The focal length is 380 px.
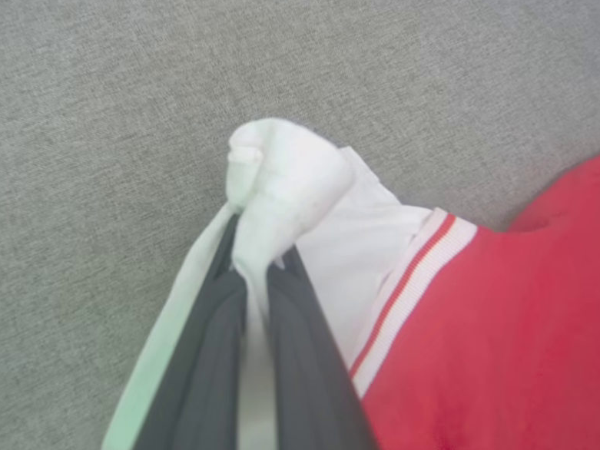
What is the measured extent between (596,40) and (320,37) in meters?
0.17

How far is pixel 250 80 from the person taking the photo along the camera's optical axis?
6.48 inches

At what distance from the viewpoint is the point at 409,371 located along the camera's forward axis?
0.15 meters

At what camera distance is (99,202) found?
0.14m

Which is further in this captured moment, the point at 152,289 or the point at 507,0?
the point at 507,0

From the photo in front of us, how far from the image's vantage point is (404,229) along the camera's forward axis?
16.3cm

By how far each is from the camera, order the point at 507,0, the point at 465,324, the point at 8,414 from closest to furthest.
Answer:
the point at 8,414 < the point at 465,324 < the point at 507,0

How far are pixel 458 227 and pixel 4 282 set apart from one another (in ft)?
0.60

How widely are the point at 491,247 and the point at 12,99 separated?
0.22m

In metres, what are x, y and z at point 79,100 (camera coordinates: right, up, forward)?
(-0.093, 0.053, 0.148)

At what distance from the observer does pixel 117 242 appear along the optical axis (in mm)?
142

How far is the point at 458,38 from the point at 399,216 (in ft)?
0.35

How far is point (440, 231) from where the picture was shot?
168 mm

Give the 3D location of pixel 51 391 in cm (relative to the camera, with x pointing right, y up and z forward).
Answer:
(-8.9, -6.0, 13.1)

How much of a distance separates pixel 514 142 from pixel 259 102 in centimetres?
12.8

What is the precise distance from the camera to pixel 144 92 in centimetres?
15.4

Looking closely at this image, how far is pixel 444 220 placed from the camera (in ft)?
0.56

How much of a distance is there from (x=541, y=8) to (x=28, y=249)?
288 millimetres

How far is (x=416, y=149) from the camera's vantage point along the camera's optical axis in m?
0.18

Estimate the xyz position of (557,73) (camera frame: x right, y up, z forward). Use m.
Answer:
(0.140, 0.083, 0.206)

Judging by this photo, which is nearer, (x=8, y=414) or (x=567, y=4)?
(x=8, y=414)

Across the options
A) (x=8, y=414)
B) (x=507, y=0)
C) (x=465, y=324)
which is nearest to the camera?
(x=8, y=414)

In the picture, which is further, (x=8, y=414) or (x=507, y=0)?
(x=507, y=0)
